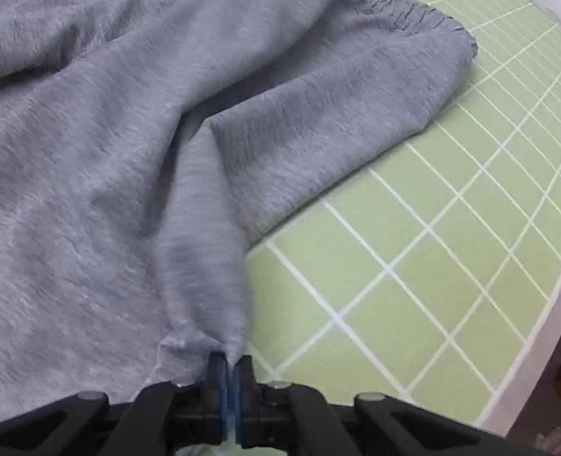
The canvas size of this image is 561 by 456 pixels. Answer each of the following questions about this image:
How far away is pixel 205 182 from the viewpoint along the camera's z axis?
0.19 metres

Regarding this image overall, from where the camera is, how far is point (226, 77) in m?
0.22

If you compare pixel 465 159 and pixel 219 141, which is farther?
pixel 465 159

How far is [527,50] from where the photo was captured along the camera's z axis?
38.0 centimetres

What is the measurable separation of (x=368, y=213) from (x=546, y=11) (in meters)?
0.52

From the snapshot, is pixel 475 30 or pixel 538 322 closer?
pixel 538 322

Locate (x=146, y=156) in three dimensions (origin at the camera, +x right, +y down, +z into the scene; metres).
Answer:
(-0.061, -0.033, 0.187)

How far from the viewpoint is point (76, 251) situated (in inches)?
6.67

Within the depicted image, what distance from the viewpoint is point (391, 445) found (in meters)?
0.07

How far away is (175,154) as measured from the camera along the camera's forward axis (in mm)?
202

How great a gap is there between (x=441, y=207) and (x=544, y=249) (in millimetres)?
87

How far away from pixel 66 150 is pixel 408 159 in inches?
7.64

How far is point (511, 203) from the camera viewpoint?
0.26 m

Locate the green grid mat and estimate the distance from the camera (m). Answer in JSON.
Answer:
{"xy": [426, 263], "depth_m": 0.222}

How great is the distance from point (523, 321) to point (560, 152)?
6.88 inches

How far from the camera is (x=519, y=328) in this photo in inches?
8.58

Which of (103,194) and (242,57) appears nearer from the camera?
(103,194)

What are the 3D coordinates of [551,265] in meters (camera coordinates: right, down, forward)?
(0.184, 0.021, 0.246)

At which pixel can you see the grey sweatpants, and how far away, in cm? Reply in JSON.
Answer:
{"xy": [39, 137], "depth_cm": 18.7}
